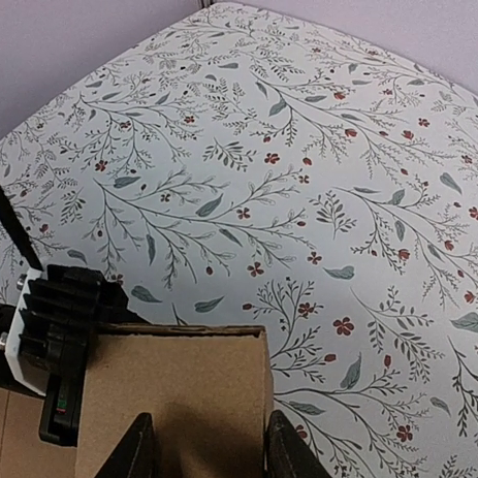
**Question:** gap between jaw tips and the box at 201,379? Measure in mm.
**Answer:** The gap between the jaw tips and the box at 201,379 is about 15 millimetres.

